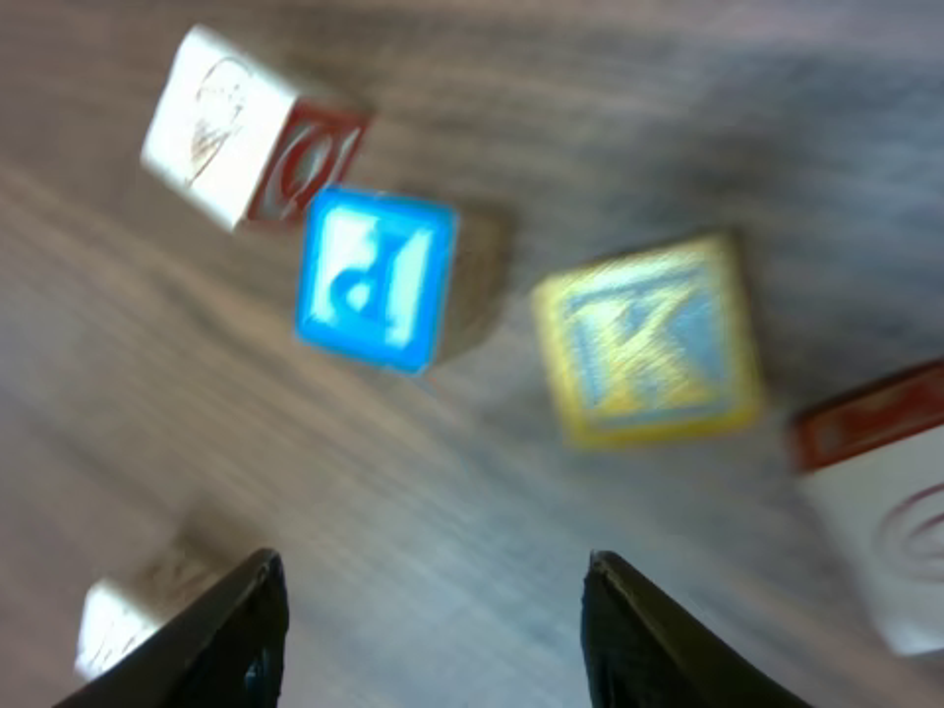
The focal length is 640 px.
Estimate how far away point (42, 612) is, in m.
0.232
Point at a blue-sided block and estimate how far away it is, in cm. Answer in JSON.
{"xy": [378, 235], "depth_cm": 11.7}
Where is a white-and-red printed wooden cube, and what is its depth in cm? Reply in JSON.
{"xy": [933, 455], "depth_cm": 8.7}
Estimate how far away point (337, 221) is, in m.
0.121
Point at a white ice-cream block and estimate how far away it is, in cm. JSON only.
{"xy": [136, 600], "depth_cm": 16.8}
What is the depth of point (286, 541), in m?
0.178
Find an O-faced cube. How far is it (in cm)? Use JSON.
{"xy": [254, 134], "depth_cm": 12.6}
